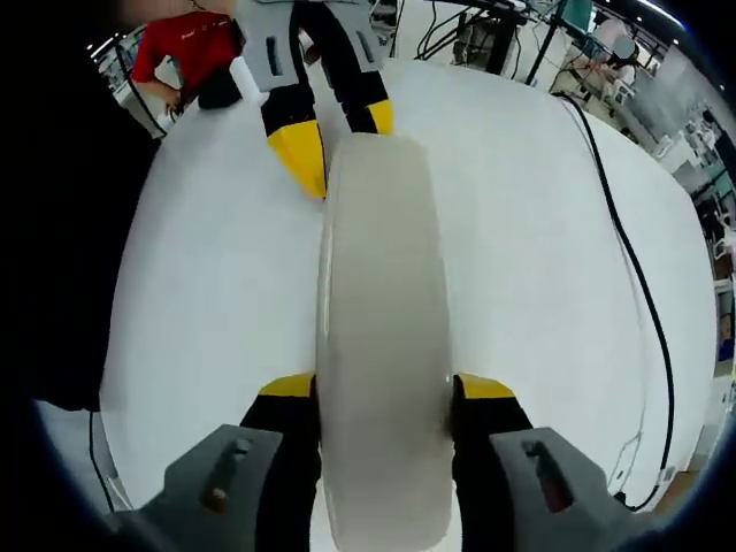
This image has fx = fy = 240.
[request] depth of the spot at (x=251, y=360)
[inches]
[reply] 4.8 inches
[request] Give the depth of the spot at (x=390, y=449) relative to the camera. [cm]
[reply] 8.0 centimeters
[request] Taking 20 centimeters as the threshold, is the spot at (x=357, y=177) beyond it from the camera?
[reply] No
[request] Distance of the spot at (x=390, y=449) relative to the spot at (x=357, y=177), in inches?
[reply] 5.2 inches
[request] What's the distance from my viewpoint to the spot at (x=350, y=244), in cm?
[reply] 10.9 centimeters
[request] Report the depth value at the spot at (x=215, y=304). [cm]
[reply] 13.2 centimeters
